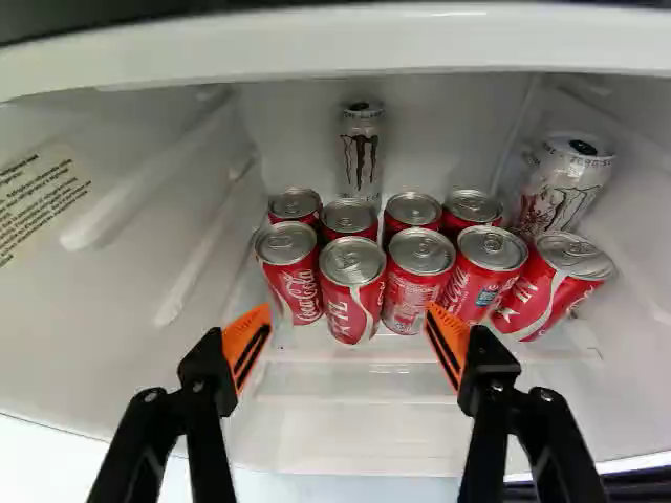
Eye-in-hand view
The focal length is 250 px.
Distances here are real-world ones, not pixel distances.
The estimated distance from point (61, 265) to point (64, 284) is 0.010 metres.
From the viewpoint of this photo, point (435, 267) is 0.192 metres away.
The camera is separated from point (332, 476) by 0.473 metres.
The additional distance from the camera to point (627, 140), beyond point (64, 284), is 0.078 metres.
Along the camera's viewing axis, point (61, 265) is 0.128 metres out.
